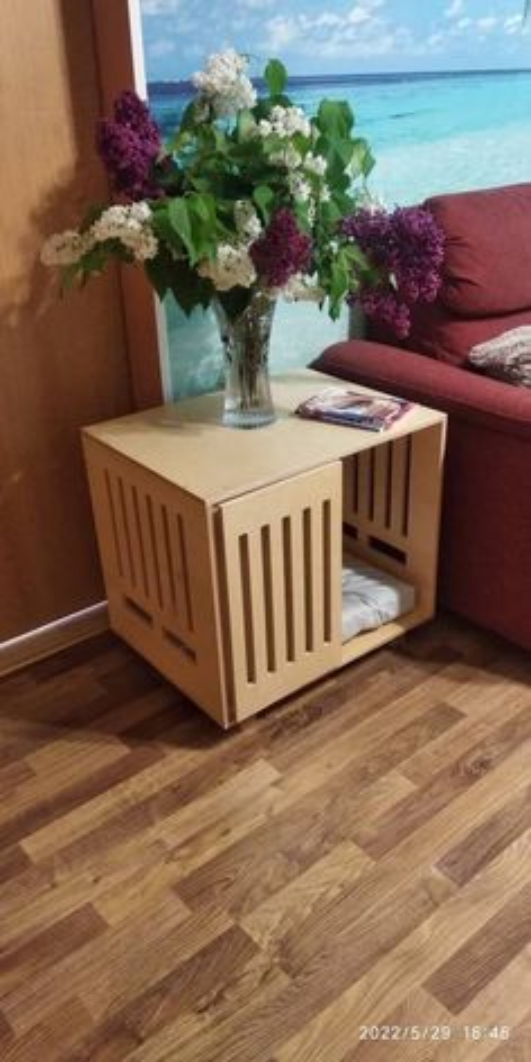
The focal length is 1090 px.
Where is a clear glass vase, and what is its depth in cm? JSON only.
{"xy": [248, 363], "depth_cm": 202.8}
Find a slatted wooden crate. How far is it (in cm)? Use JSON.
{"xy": [257, 541], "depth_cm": 190.7}
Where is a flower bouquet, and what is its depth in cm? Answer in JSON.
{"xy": [237, 212], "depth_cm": 181.9}
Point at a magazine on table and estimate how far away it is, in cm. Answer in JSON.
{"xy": [354, 408], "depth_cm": 209.0}
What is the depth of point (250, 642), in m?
2.001
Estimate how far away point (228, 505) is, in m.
1.829
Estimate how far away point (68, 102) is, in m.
1.982
